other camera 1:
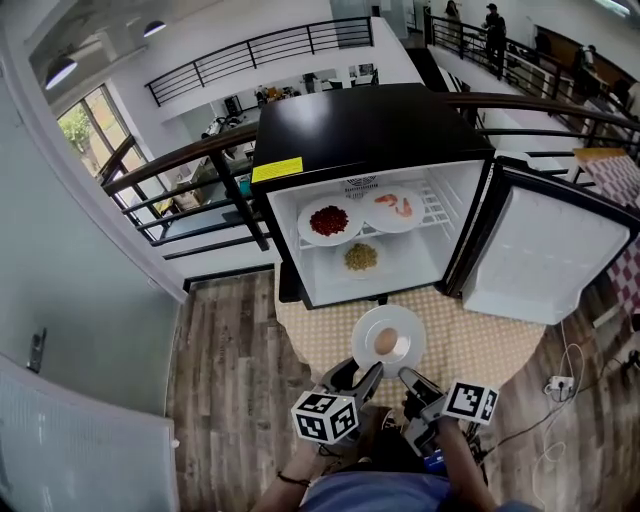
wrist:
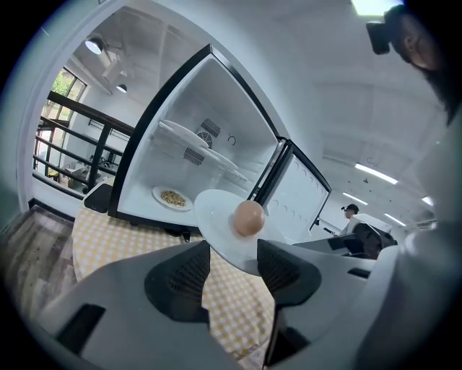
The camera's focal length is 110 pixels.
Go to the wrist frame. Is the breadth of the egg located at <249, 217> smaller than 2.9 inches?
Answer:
Yes
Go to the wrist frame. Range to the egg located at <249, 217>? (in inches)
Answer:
4.7 inches
